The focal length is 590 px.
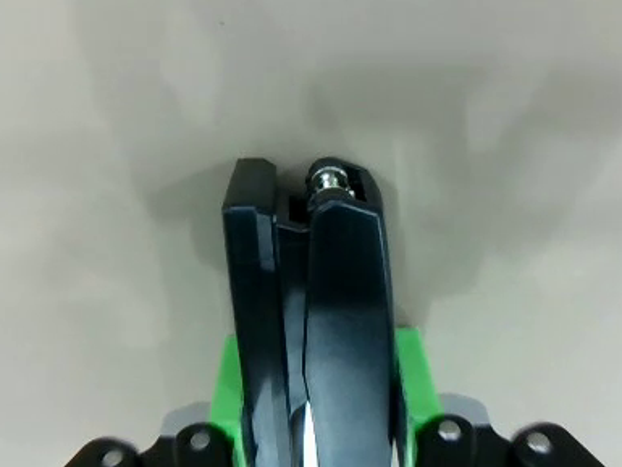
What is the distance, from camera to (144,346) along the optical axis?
0.17 metres

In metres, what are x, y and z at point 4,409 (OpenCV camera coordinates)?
(-0.117, 0.069, 0.197)

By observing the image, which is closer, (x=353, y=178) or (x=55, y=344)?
(x=353, y=178)

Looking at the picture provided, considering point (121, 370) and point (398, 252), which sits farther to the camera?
point (121, 370)

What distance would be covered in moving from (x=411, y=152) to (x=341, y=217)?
0.04 meters

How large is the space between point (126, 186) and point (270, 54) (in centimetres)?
5.3

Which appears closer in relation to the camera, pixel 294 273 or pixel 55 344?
pixel 294 273

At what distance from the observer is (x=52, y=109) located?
0.14m

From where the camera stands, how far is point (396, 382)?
0.13 metres

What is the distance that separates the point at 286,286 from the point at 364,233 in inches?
0.80

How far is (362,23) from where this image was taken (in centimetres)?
12.7

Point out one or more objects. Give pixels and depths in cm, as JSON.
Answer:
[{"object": "black stapler", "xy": [323, 343], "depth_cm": 12.3}]

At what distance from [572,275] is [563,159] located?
3.3 cm

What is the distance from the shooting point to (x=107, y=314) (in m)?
0.17

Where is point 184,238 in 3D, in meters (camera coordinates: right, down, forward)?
(-0.034, 0.001, 0.155)

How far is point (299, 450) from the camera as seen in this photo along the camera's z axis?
14.0cm

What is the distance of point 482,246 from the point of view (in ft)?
0.48

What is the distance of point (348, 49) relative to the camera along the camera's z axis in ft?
0.42
